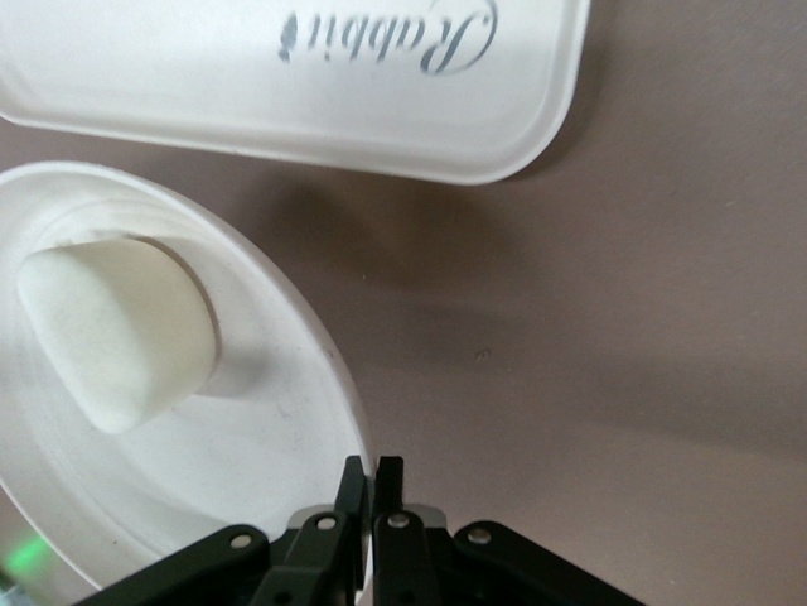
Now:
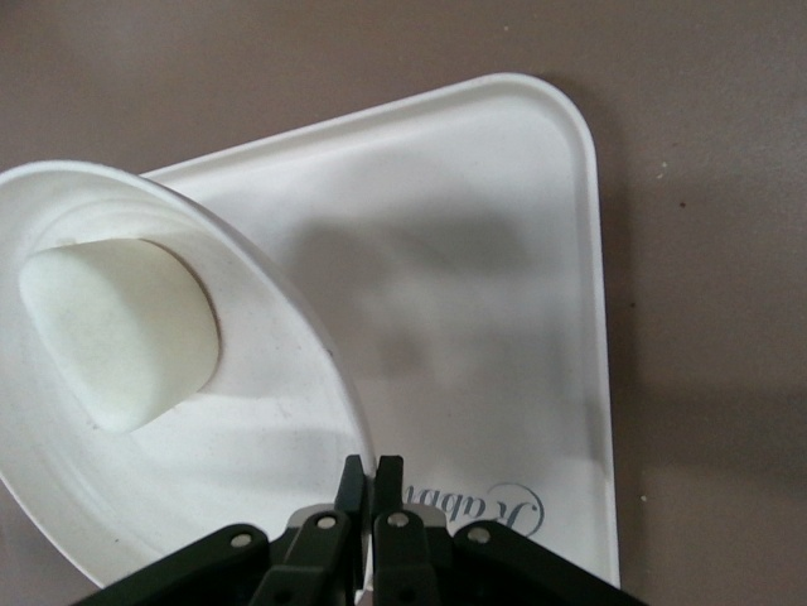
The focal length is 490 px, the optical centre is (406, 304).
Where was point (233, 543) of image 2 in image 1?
on the gripper
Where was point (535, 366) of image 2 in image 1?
out of view
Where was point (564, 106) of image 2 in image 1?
out of view
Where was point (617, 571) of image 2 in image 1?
[573, 83]
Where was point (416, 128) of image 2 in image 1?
out of view
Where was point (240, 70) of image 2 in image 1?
out of view
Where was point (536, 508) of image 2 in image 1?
[490, 18]
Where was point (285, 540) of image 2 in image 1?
on the gripper
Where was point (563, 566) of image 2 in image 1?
on the gripper
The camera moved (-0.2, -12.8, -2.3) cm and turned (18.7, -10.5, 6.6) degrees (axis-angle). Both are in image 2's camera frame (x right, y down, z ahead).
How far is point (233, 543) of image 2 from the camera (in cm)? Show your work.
Same point in image 1: it moves with the camera, so can't triangulate
Depth by eye ≈ 10.7 cm
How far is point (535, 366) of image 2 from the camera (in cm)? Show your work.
Same point in image 1: out of view, so can't triangulate
Depth by eye ≈ 18.9 cm
